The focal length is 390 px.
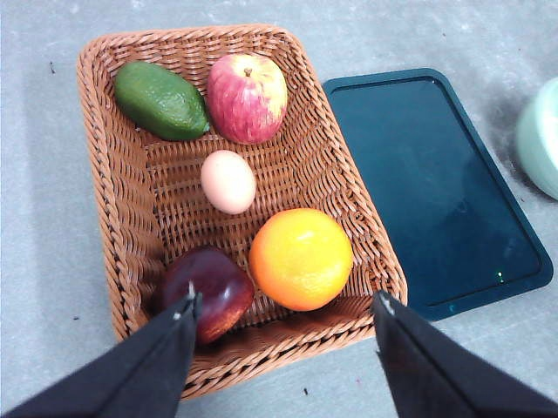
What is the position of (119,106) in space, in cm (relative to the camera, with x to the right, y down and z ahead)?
(-14.5, -8.7, 33.9)

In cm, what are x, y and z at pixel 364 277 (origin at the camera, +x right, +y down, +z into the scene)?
(5.8, 5.4, 30.9)

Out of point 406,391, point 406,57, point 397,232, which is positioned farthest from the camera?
point 406,57

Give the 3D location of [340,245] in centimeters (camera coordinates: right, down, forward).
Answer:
(3.6, 2.7, 28.7)

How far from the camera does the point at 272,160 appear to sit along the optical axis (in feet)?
1.250

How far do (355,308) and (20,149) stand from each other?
1.047ft

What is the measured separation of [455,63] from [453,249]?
257 millimetres

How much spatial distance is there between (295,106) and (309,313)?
19.1 centimetres

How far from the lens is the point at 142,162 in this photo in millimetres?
349

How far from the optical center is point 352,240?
1.058 ft

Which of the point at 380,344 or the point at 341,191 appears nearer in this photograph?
the point at 380,344

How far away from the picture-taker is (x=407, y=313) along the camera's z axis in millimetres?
109

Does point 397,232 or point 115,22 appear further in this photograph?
point 115,22

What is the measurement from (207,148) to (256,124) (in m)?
0.062

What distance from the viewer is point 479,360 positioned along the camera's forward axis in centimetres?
8.5

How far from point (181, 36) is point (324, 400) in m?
0.331

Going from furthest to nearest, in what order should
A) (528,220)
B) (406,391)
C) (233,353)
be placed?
(528,220) > (233,353) > (406,391)

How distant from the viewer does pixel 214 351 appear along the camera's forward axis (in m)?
0.271

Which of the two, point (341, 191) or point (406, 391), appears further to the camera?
point (341, 191)

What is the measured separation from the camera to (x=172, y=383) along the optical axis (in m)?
0.101

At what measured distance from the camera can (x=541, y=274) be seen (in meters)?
0.383

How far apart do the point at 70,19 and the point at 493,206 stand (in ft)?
1.602

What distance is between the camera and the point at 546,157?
40.6 centimetres
